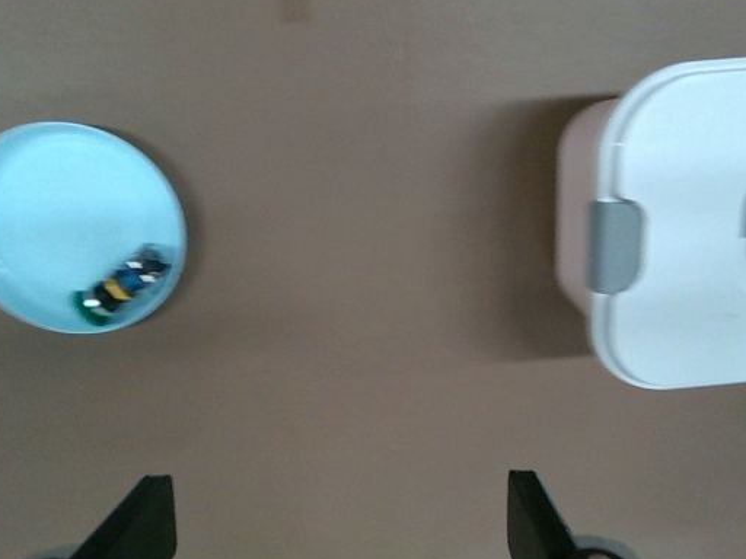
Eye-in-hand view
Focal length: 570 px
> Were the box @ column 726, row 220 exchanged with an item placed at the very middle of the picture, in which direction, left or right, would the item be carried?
Right
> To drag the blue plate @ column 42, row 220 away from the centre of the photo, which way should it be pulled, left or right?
Left
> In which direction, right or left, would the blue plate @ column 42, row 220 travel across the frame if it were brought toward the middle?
Right
